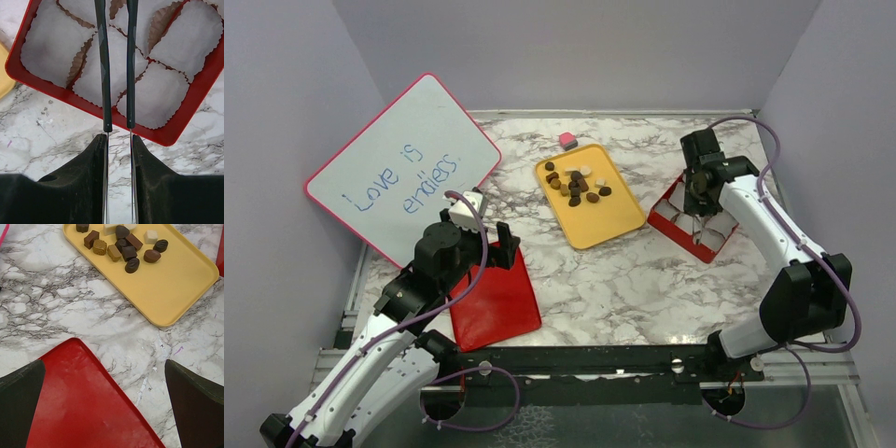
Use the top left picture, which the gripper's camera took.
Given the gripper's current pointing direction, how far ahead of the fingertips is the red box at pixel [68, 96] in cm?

7.4

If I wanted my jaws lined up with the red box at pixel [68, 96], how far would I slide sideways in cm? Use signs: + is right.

-5.9

